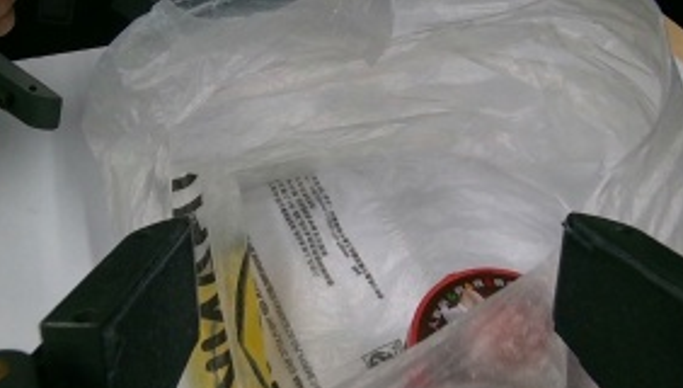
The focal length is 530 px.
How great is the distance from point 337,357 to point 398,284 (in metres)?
0.05

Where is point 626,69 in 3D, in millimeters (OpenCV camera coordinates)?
(113, -50, 212)

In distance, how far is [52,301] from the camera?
270 millimetres

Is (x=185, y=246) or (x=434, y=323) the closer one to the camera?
(x=185, y=246)

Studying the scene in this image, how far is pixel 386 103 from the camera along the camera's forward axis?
0.28 m

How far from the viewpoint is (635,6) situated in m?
0.19

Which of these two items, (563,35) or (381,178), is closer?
(563,35)

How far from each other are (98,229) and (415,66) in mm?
199

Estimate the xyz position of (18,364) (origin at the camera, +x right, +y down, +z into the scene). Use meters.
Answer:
(-0.038, 0.020, 0.061)

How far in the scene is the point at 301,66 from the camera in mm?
258

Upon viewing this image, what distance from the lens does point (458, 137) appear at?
0.954ft

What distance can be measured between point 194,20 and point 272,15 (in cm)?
4.0

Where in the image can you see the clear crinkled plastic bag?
(500,115)

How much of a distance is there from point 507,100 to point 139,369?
0.777ft

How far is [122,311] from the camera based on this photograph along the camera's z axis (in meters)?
0.07

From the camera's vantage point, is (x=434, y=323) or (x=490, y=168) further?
(x=490, y=168)

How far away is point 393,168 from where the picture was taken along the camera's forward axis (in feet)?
1.08

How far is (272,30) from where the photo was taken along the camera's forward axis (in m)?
0.21
